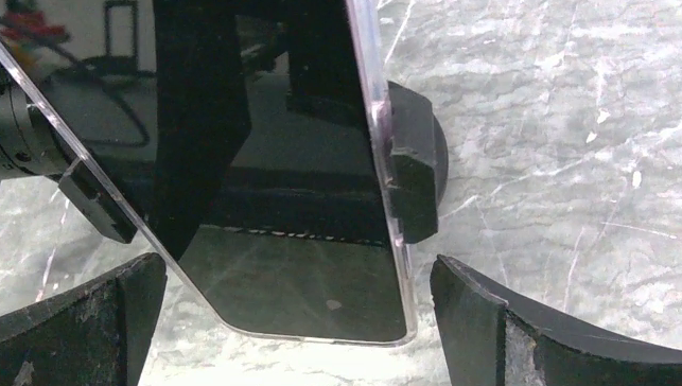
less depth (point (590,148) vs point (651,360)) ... point (651,360)
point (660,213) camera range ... 24 centimetres
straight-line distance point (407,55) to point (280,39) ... 23 centimetres
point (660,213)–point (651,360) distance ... 22 centimetres
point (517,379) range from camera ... 9 centimetres
